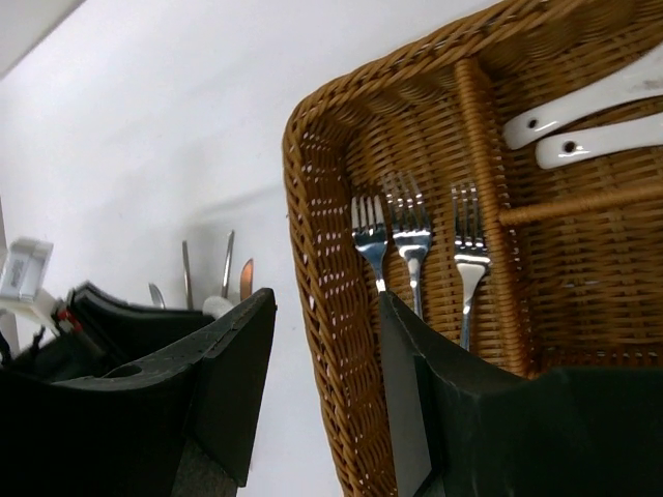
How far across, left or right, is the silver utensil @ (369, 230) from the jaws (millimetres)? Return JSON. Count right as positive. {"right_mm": 25}
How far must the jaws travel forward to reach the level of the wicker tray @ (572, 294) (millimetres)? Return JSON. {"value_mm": 50}
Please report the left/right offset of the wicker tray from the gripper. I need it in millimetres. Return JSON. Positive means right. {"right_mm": 142}
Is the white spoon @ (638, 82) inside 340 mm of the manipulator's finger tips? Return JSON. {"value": true}
